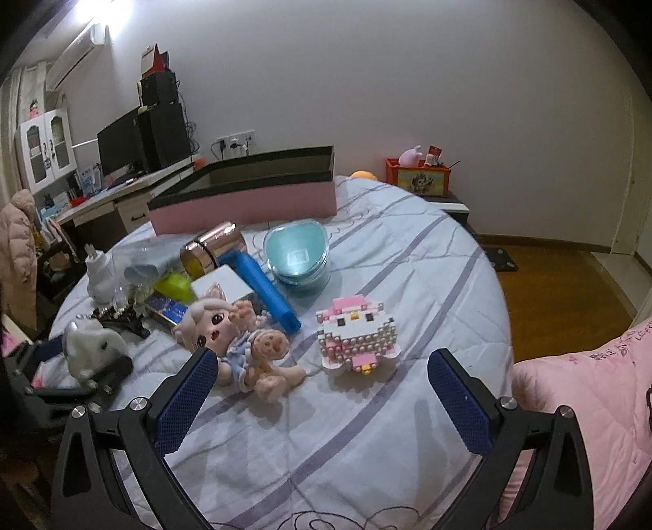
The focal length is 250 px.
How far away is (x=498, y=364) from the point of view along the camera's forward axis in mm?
120

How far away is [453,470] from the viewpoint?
0.253 ft

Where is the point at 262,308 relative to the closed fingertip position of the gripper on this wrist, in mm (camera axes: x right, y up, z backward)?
(-43, 16, -47)

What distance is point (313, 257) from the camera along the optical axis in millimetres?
183

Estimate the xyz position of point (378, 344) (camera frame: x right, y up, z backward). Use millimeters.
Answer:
(31, -34, -129)

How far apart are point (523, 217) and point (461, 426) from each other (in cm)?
196.2

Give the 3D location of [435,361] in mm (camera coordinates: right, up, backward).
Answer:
(52, -37, -102)

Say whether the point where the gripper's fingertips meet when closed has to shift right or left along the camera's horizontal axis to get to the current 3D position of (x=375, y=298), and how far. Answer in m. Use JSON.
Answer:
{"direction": "right", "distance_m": 0.038}

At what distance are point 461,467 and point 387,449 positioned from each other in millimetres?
38

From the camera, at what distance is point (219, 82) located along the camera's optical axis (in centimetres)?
101.2

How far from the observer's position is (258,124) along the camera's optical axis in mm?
1183

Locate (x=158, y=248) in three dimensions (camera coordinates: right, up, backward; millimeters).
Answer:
(-153, 29, -200)

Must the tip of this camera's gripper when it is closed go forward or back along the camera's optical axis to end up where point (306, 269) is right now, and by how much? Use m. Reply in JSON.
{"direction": "forward", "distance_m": 0.047}

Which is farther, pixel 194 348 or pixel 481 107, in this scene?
pixel 481 107

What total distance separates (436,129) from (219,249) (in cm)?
142.1

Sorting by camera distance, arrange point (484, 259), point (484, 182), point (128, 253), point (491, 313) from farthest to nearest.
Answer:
point (484, 182) → point (484, 259) → point (128, 253) → point (491, 313)

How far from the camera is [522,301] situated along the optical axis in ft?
3.388

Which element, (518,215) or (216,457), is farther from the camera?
(518,215)

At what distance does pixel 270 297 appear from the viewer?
0.161 m

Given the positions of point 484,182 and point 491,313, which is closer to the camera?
point 491,313

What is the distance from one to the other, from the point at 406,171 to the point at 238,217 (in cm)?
105.3

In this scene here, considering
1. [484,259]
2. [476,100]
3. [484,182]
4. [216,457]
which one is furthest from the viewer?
[484,182]

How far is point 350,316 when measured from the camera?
138mm

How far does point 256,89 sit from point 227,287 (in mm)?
1387

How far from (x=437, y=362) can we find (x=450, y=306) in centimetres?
7.7

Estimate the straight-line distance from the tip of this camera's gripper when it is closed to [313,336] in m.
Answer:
0.028

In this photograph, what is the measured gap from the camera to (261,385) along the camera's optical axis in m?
0.109
